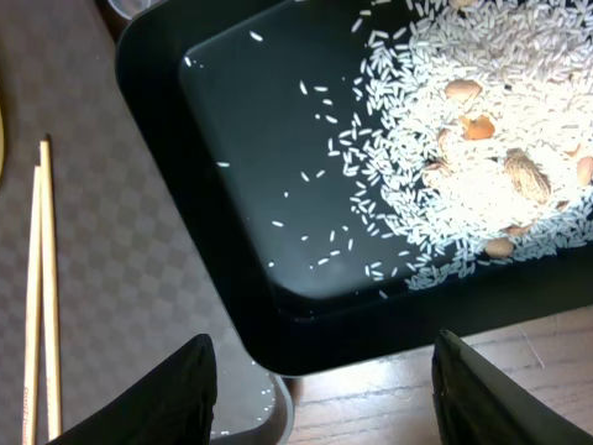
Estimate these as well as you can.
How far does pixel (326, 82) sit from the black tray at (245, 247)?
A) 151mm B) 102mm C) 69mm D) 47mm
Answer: B) 102mm
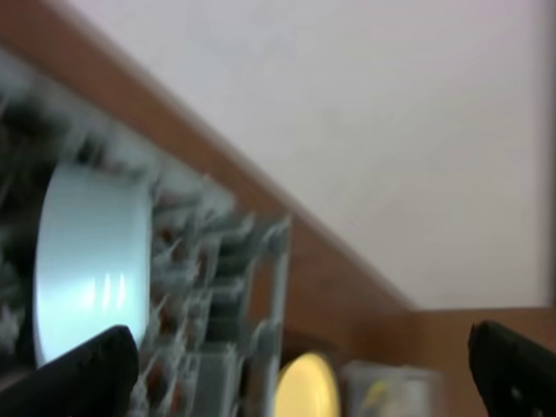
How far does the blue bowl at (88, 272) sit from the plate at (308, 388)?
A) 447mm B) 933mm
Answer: A) 447mm
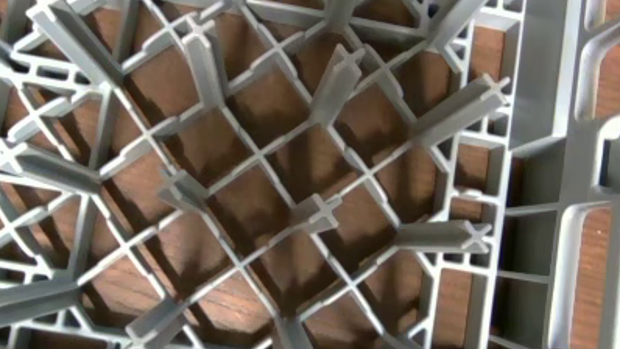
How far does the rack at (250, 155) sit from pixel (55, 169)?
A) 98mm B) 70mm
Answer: A) 98mm
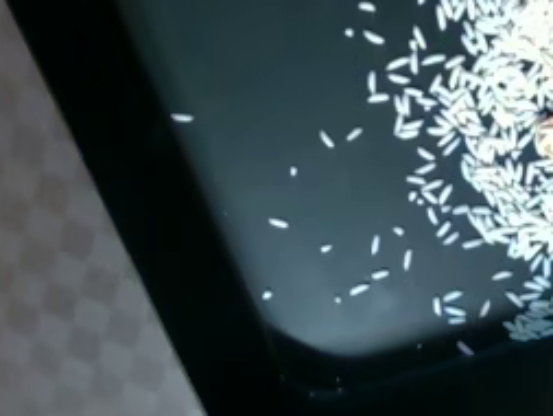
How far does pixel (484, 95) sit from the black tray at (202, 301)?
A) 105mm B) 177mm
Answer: A) 105mm
